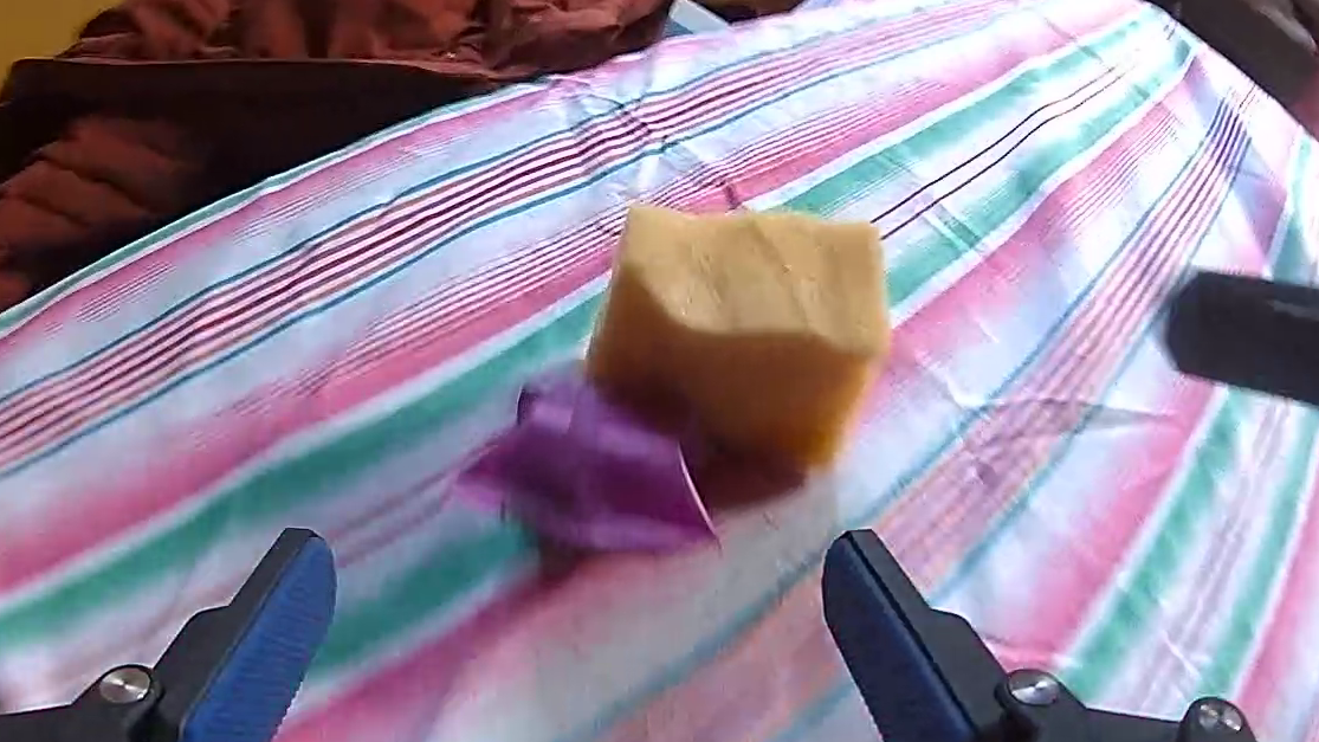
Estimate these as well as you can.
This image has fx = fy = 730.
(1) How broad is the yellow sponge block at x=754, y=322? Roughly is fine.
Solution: 6 centimetres.
